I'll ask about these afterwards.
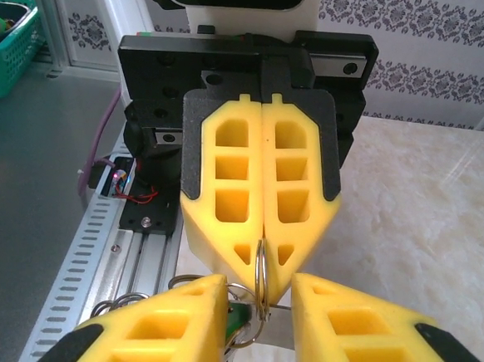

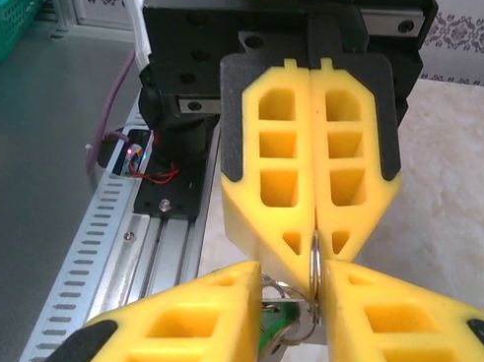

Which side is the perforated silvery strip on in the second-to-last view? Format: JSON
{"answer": "left"}
